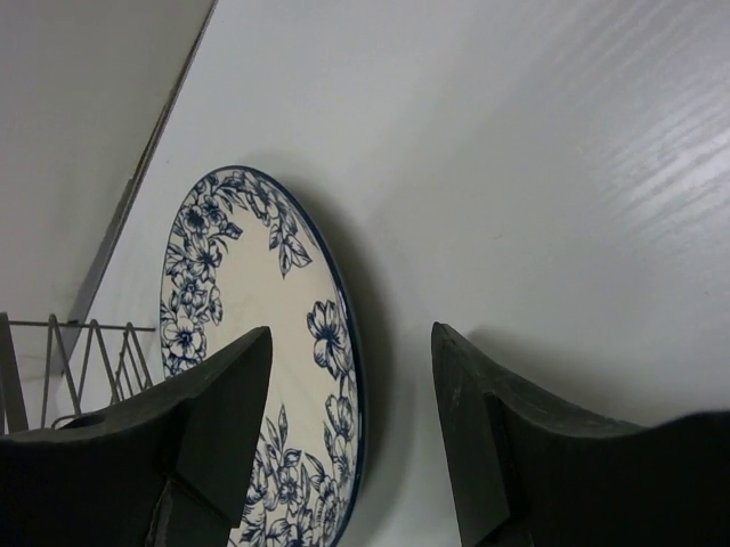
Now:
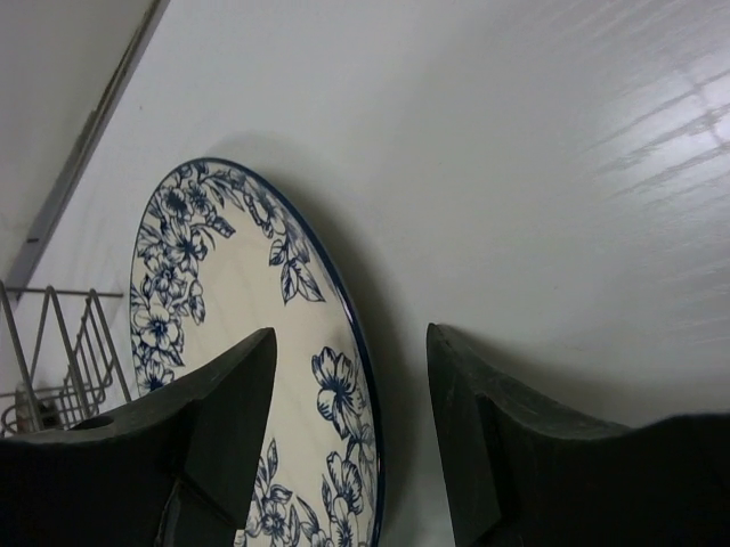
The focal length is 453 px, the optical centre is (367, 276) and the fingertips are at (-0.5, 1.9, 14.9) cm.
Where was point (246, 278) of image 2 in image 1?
[253, 270]
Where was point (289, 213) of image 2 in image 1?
[278, 192]
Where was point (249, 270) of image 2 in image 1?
[254, 262]
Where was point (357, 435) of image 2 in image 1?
[345, 368]
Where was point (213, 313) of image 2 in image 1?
[229, 310]
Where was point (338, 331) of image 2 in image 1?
[324, 284]
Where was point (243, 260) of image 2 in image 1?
[249, 255]
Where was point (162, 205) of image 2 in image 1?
[184, 224]
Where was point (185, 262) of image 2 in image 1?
[205, 273]
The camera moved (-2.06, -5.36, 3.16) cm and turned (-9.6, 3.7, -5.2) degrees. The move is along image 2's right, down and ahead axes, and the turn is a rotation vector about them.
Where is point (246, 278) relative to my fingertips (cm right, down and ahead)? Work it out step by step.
Match in image 1: (253, 270)
Lens distortion: small
Without the rotation = (253, 270) rotated by (9.6, -3.7, 5.2) degrees = (223, 180)
Shift in y = 180 − 278 = -98 px
Pixels from centre = 180 − 276 = -96 px
Depth = (focal length × move down − pixels from centre × move ahead) / shift = (453 × (-5.36) − (-96) × 3.16) / (-98) = (-2428.08 − (-303.36)) / (-98) = -2124.72 / (-98) = 21.7 cm
Right of the camera = (x − centre x) × depth / focal length = (246 − 367) × 21.7 / 453 = -5.8 cm
Down from the camera = (y − centre y) × depth / focal length = (278 − 276) × 21.7 / 453 = 0.1 cm
Offset = (right, down, depth) − fingertips = (-5.8, 0.1, 21.7) − (-0.5, 1.9, 14.9) = (-5.3, -1.8, 6.8) cm
Between the fingers? no
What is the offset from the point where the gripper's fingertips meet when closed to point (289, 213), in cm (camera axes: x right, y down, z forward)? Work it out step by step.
Match in image 1: (278, 192)
Lens distortion: small
Without the rotation = (278, 192) rotated by (9.6, -3.7, 5.2) degrees = (254, 99)
Shift in y = 99 − 213 = -114 px
Pixels from centre = 99 − 276 = -177 px
Depth = (focal length × move down − pixels from centre × move ahead) / shift = (453 × (-5.36) − (-177) × 3.16) / (-114) = (-2428.08 − (-559.32)) / (-114) = -1868.76 / (-114) = 16.4 cm
Right of the camera = (x − centre x) × depth / focal length = (289 − 367) × 16.4 / 453 = -2.8 cm
Down from the camera = (y − centre y) × depth / focal length = (213 − 276) × 16.4 / 453 = -2.3 cm
Offset = (right, down, depth) − fingertips = (-2.8, -2.3, 16.4) − (-0.5, 1.9, 14.9) = (-2.3, -4.2, 1.5) cm
Between the fingers? no
